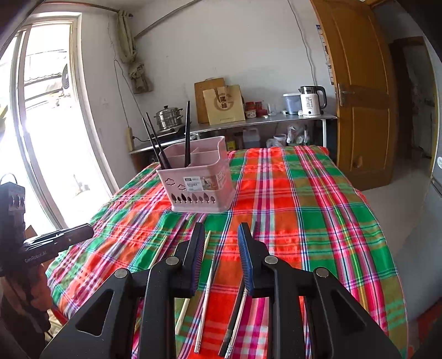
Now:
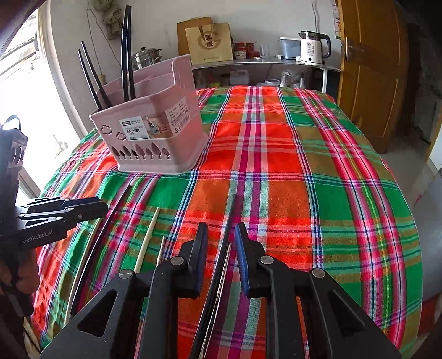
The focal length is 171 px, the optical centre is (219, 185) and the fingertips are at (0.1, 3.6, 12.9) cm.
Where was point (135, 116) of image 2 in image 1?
[195, 176]
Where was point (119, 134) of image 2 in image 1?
[180, 186]
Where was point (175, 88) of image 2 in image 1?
[219, 160]
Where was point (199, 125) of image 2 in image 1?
[230, 183]
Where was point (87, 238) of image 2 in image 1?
[154, 251]
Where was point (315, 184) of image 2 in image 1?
[302, 212]
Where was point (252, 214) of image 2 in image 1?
[266, 230]
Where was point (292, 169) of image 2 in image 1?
[289, 205]
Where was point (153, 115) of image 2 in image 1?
[208, 176]
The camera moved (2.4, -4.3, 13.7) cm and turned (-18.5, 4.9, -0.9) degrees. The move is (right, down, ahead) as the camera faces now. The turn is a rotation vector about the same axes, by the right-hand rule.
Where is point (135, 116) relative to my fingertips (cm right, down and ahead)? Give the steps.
In image 1: (195, 176)
Lens distortion: too large to triangulate
Depth by eye: about 16.6 cm
Right of the camera: about -9.6 cm
Down from the camera: about -7.8 cm
Offset = (right, down, depth) - fingertips = (-9.6, -7.8, 16.6) - (0.1, 3.6, 12.9) = (-9.7, -11.4, 3.7) cm
Would closing now pinch that exact spot? no
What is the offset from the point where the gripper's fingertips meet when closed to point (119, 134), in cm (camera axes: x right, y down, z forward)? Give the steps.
In image 1: (180, 186)
Lens distortion: too large to triangulate
Depth by eye: about 19.4 cm
Right of the camera: about -13.5 cm
Down from the camera: about -6.8 cm
Offset = (right, down, depth) - fingertips = (-13.5, -6.8, 19.4) - (0.1, 3.6, 12.9) = (-13.6, -10.4, 6.5) cm
Would closing now pinch that exact spot? no
